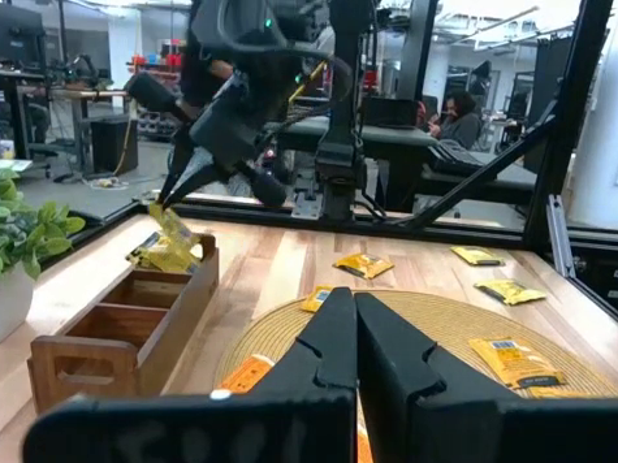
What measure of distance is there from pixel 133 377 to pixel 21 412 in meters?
0.120

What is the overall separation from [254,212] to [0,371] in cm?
47.7

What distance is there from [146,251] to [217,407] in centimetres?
46.2

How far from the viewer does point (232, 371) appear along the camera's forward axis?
15.32 inches

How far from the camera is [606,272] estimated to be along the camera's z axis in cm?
84.6

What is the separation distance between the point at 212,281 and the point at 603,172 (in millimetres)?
3688

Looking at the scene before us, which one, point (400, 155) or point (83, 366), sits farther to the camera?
point (400, 155)

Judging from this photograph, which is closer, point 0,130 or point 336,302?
point 336,302

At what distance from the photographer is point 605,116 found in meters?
3.156

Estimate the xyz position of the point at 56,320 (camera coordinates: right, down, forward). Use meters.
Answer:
(-0.266, 0.094, 0.447)

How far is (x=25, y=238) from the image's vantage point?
1.317 feet

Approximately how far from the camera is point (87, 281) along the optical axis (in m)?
0.525

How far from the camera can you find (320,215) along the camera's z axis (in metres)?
0.785

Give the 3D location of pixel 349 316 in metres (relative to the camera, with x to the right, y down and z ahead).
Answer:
(0.008, 0.018, 0.087)

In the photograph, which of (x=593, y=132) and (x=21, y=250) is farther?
(x=593, y=132)

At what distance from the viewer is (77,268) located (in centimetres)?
55.0

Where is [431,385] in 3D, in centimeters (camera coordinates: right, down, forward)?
(1.8, 2.2, 6.0)

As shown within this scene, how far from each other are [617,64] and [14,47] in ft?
14.497

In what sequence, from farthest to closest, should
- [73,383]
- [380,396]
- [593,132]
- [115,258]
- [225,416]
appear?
1. [593,132]
2. [115,258]
3. [73,383]
4. [380,396]
5. [225,416]

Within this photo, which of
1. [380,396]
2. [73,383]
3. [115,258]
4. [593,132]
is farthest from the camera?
[593,132]

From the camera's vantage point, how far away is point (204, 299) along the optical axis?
482 mm

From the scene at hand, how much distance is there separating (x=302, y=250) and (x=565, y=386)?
39.7 centimetres

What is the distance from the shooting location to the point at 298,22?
15.72 inches
